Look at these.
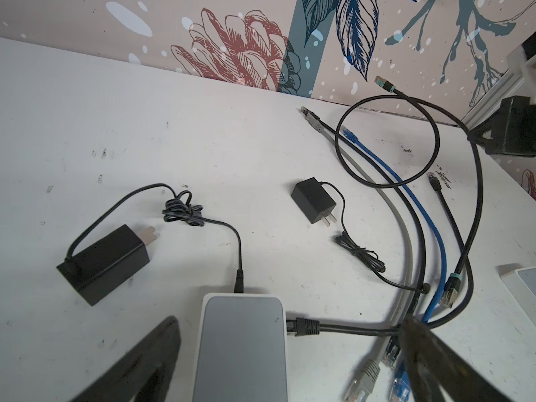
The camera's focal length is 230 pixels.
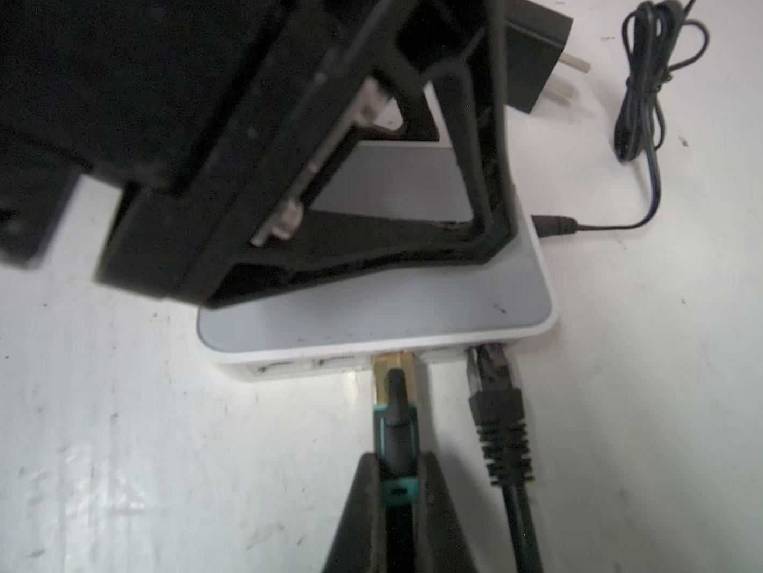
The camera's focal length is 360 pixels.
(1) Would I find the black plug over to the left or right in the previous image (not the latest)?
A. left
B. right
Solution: A
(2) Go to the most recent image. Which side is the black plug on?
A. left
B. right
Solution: B
